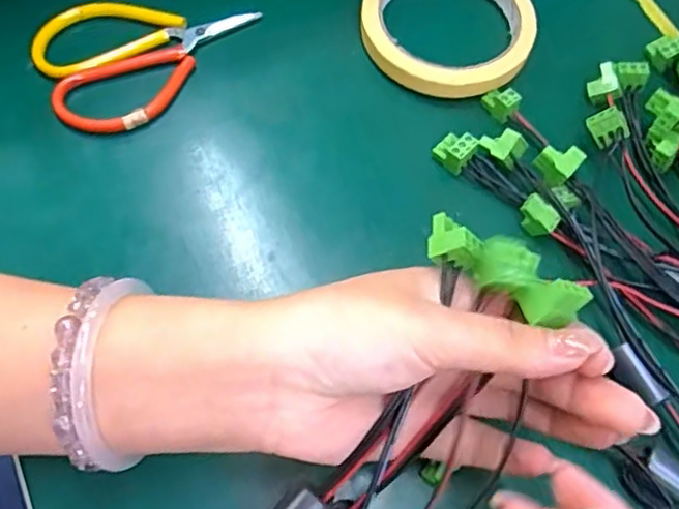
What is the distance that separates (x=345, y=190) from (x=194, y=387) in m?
0.150

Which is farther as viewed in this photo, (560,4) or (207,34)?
(560,4)

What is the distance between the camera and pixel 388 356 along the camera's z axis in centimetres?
20.5

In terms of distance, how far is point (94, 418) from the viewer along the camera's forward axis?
222 millimetres

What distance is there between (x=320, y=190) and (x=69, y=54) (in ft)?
0.498

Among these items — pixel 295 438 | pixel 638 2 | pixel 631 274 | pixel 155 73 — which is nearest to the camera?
pixel 295 438

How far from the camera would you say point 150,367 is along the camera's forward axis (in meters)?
0.218

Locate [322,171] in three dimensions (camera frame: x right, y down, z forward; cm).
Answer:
(-0.9, -4.3, 33.9)

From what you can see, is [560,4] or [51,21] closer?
[51,21]

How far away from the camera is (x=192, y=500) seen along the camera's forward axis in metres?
0.288

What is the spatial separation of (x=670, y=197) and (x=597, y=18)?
127mm

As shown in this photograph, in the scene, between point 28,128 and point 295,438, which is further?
point 28,128

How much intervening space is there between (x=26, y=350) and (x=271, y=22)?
22.4cm

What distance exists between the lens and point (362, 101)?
0.356m

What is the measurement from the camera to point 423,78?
0.345 meters

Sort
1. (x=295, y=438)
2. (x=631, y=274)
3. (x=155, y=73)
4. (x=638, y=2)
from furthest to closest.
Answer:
(x=638, y=2) > (x=155, y=73) > (x=631, y=274) > (x=295, y=438)

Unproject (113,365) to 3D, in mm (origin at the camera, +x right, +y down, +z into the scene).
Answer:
(-73, 36, 220)

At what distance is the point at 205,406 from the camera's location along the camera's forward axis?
0.217 meters

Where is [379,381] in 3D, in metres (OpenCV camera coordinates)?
(0.012, 0.039, 0.210)

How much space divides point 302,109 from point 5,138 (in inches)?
5.84

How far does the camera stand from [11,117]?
33.4 centimetres

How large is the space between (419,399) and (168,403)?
0.088 metres

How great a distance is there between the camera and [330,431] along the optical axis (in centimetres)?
22.2
